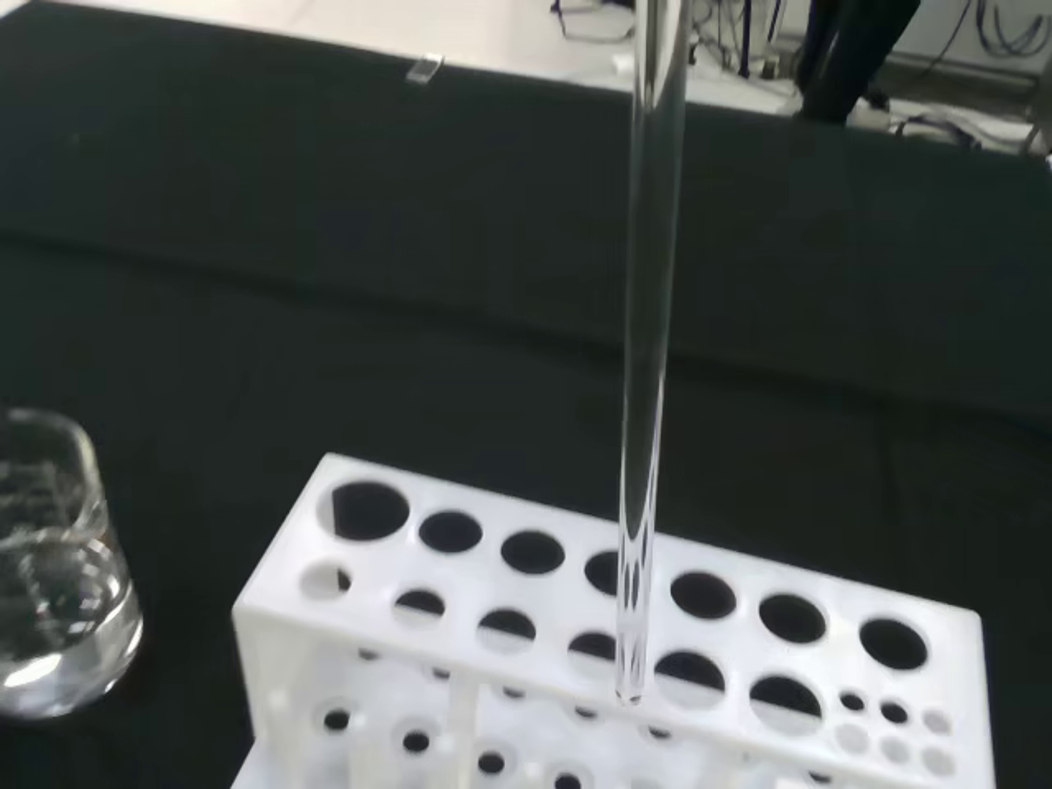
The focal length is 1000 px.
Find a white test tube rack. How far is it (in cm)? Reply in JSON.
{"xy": [495, 656], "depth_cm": 29.9}
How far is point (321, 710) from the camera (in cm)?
37.4
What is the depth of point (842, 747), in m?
0.288
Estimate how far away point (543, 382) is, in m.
0.528
